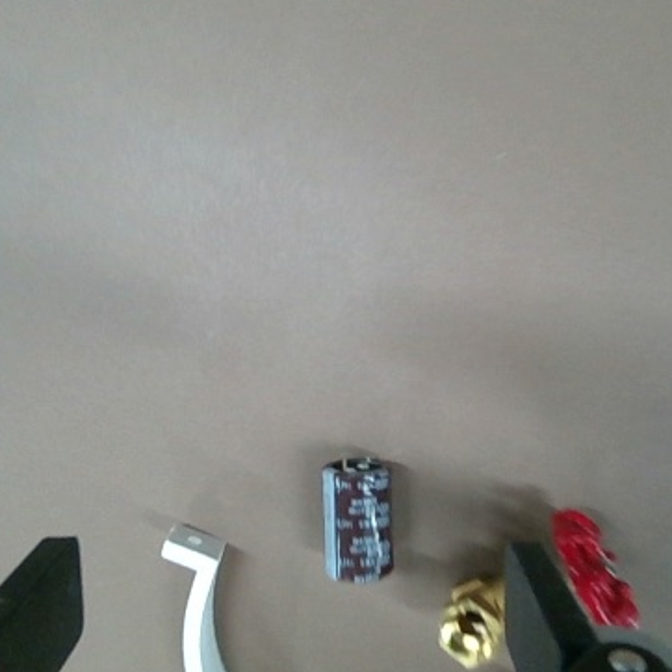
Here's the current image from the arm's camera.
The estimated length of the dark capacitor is 0.05 metres.
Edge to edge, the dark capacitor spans 0.03 metres.
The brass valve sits 0.30 metres from the camera.
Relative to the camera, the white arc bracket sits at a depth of 0.32 metres.
